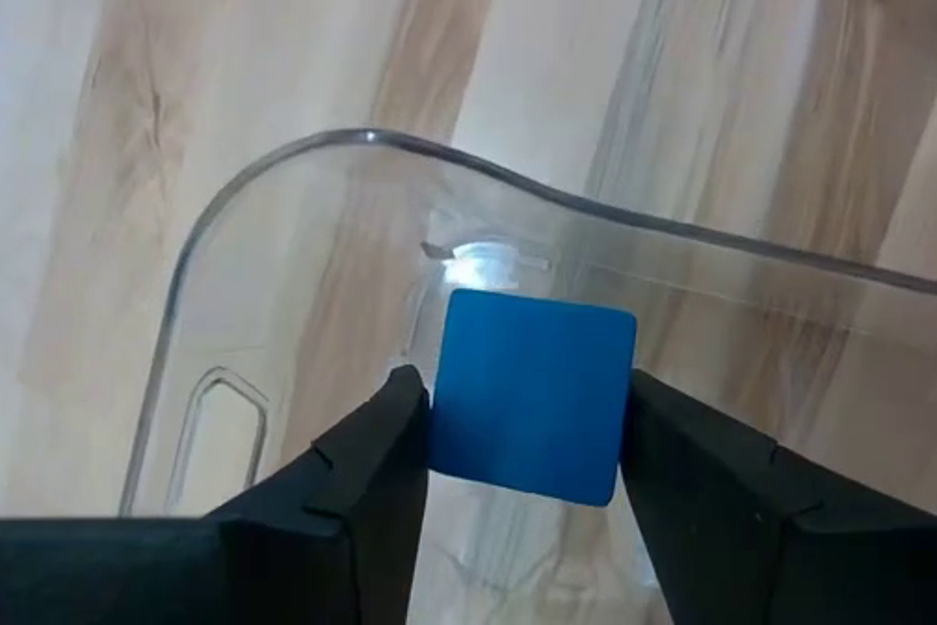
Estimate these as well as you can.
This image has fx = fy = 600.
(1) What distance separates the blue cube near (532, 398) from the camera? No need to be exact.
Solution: 0.10 m.
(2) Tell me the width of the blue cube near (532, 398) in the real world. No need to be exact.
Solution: 0.03 m.
